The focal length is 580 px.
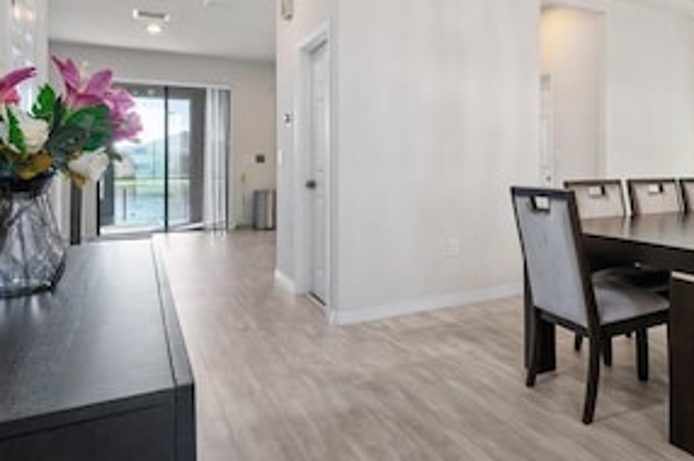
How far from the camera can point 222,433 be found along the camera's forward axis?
102 inches

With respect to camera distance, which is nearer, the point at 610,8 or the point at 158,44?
the point at 610,8

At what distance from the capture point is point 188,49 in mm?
8746

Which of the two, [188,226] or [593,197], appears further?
[188,226]

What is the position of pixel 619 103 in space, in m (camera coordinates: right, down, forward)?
(2.48, -1.15, 4.73)

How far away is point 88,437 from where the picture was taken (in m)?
0.82

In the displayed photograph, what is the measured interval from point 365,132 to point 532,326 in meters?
1.83

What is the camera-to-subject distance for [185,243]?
8364 millimetres

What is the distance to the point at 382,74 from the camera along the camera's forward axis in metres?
3.92

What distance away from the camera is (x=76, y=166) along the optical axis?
1.50 meters

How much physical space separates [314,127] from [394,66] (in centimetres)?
96

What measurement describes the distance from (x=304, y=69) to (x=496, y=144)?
1.64 meters

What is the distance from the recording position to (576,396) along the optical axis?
8.29 feet

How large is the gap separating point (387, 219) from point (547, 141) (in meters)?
2.41

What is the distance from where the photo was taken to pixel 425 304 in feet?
13.7

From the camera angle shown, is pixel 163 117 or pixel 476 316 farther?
pixel 163 117

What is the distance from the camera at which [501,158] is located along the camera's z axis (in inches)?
171

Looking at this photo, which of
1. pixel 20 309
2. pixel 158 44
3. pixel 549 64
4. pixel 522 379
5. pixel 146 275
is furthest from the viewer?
pixel 158 44

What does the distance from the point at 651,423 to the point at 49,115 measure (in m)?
2.24

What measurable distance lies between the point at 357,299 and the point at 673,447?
229cm

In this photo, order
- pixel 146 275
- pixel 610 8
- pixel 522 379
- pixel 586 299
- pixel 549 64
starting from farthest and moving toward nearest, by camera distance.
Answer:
pixel 549 64
pixel 610 8
pixel 522 379
pixel 586 299
pixel 146 275

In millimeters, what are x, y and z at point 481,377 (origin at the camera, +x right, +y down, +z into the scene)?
(688, 709, 2853)

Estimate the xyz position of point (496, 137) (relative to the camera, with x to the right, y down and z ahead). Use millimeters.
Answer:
(1175, -725, 4296)
